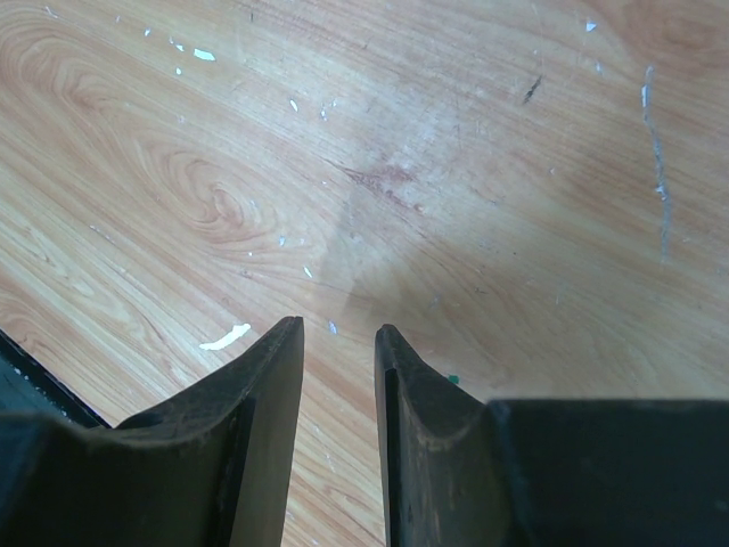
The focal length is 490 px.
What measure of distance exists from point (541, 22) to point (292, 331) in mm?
99

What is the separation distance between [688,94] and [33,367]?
355 millimetres

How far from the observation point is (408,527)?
71 mm

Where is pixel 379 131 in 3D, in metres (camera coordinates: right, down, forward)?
(0.004, -0.040, 0.139)

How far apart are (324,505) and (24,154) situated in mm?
210

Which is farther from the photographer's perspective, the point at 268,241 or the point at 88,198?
the point at 88,198

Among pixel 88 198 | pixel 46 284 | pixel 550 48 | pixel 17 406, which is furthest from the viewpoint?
pixel 17 406

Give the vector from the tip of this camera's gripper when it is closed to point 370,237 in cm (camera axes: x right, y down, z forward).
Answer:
(1.0, -2.8, 0.3)

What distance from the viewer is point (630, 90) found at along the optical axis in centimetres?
10.8

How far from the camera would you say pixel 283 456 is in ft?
0.383

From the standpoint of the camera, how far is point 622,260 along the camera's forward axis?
12.1cm

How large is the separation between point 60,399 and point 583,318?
29.7cm

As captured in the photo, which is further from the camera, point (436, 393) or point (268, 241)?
point (268, 241)

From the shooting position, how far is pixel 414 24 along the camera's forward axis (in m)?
0.125

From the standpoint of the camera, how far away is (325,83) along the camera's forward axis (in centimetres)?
14.2

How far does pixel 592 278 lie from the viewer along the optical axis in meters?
0.125

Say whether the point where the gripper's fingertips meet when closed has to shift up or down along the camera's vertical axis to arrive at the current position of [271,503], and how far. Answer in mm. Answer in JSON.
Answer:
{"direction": "down", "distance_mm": 30}

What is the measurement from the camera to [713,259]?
112 mm

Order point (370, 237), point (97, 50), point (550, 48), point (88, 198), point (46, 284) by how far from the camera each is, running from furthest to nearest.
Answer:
1. point (46, 284)
2. point (88, 198)
3. point (97, 50)
4. point (370, 237)
5. point (550, 48)

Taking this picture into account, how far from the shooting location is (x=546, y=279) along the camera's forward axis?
13.1cm

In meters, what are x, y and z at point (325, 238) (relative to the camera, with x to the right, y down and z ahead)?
(-0.013, -0.011, 0.160)

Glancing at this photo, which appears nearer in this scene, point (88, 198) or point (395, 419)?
point (395, 419)

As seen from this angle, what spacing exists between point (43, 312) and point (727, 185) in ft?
0.993

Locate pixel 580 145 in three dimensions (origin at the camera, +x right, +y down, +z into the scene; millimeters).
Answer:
(51, -31, 117)

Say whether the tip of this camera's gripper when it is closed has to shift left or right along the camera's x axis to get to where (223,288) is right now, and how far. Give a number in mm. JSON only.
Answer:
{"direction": "left", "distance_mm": 47}

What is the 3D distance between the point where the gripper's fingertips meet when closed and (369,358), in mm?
24

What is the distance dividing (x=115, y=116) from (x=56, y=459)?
7.25 inches
